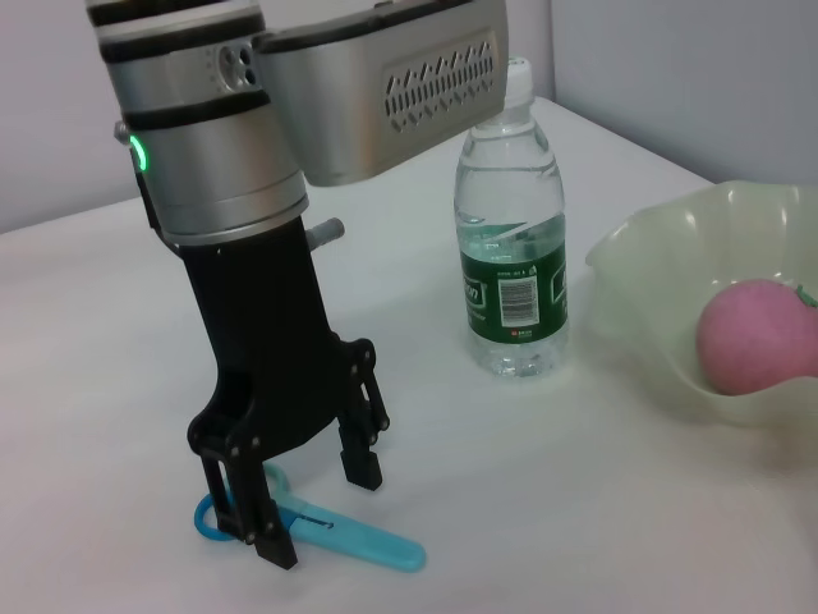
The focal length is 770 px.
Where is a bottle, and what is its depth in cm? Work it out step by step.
Position in the image: (509, 201)
Endpoints: (455, 220), (564, 214)
Span in the image = √((564 - 455)² + (220 - 214)²) = 109 px
True span ≈ 5.8 cm
Distance from the camera = focal length × true span / span in the image = 770 × 5.8 / 109 = 41.0 cm
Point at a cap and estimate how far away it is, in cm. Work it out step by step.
Position in the image: (520, 82)
Endpoints: (519, 58), (519, 105)
Span in the image = 105 - 58 = 47 px
True span ≈ 2.4 cm
Distance from the camera = focal length × true span / span in the image = 770 × 2.4 / 47 = 39.3 cm
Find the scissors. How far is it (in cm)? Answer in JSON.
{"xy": [311, 523], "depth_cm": 37.8}
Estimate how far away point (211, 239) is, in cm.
27.3
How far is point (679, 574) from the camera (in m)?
0.336
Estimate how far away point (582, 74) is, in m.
0.821
